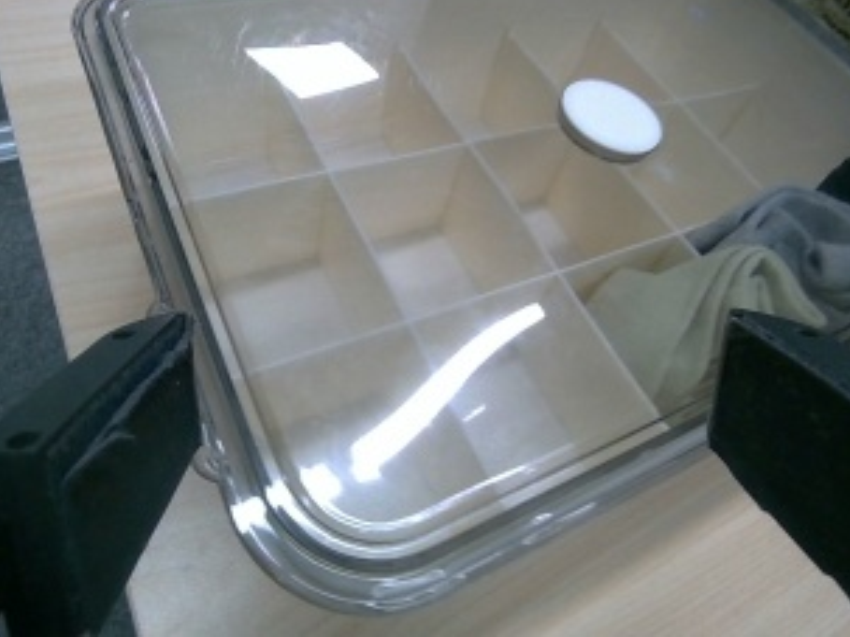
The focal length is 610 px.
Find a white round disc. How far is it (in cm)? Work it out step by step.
Pixel: (612, 124)
Opposite edges: (562, 96), (657, 144)
Size in the image = sqrt((657 - 562)**2 + (144 - 96)**2) = 106 px
Physical size ~ 3.4 cm
Distance = focal length * physical size / size in the image = 610 * 3.4 / 106 = 19.6 cm
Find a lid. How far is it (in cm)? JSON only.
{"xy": [450, 282], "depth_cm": 25.2}
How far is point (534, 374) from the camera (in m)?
0.212
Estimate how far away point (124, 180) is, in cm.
15.0
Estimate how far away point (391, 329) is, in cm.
18.0
